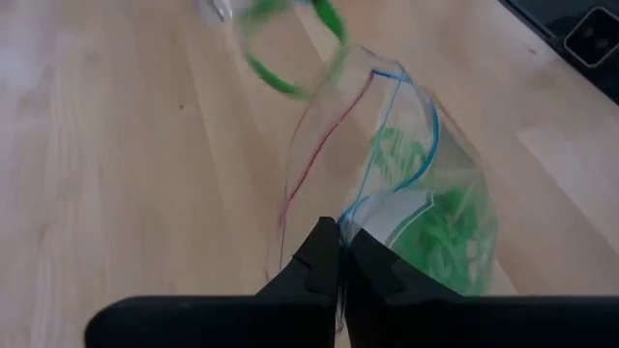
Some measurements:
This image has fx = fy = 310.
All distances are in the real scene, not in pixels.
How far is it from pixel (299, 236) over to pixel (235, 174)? 7.3 centimetres.
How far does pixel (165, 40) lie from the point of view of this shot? 33.5 centimetres.
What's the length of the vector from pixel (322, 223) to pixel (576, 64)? 37.4 centimetres.
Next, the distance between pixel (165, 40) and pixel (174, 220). 21.5 centimetres.
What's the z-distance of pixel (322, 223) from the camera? 10.0 centimetres.
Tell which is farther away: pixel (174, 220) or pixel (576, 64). Pixel (576, 64).
